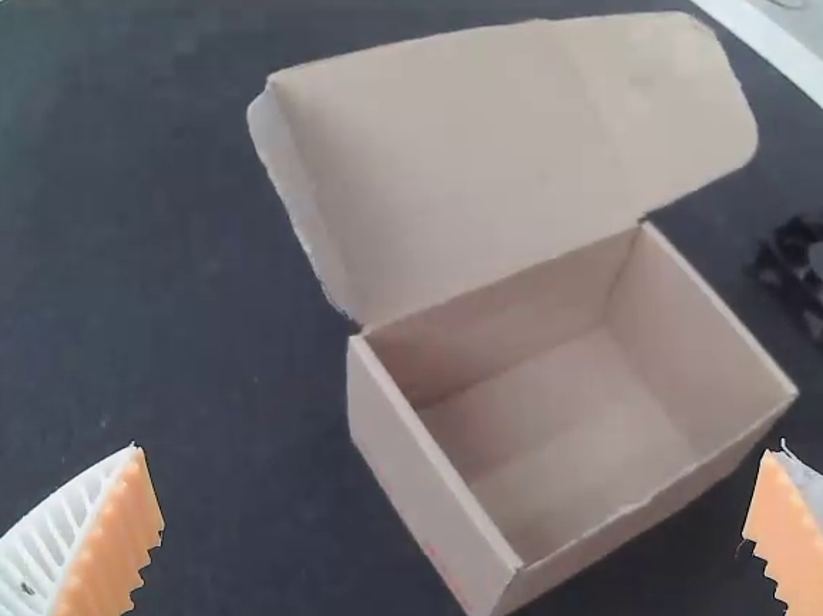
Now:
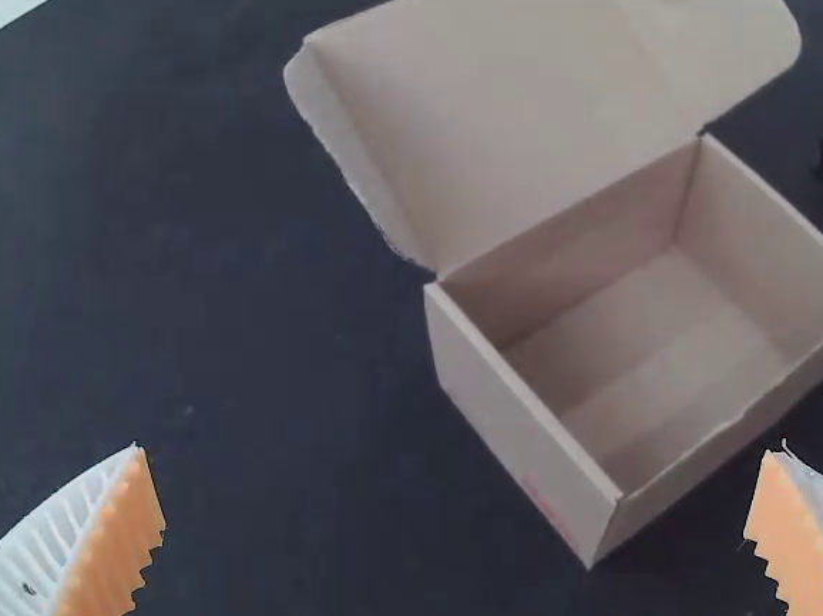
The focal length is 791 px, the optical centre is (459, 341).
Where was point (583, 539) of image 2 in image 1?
[477, 602]
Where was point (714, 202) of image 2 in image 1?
[645, 290]
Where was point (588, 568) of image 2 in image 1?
out of view
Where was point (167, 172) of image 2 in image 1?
[113, 187]
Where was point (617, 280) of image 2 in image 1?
[538, 355]
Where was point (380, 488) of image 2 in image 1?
[284, 529]
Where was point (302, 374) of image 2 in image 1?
[219, 408]
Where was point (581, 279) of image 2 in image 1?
[503, 350]
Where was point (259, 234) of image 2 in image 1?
[194, 262]
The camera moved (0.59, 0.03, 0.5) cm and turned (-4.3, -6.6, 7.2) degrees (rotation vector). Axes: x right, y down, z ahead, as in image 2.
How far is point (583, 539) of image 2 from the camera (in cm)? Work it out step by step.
Same point in image 1: (477, 602)
Lens distortion: too large to triangulate
Estimated depth ≈ 33.3 cm
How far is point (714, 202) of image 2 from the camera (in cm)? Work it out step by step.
Same point in image 1: (645, 290)
Lens distortion: too large to triangulate
Estimated depth ≈ 39.9 cm
